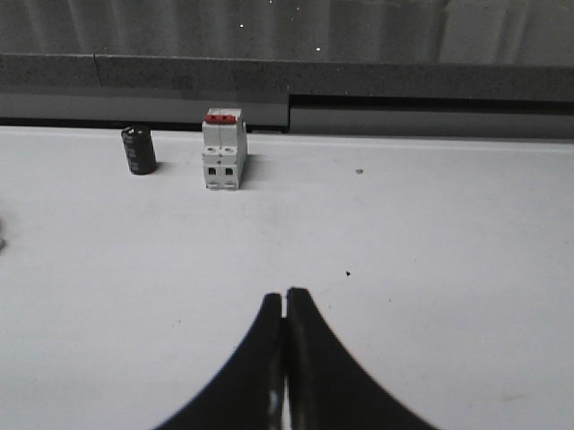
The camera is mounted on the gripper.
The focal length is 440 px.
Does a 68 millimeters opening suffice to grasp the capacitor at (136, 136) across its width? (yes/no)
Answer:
yes
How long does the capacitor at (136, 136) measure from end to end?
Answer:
~53 millimeters
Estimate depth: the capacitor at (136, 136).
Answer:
~468 millimeters
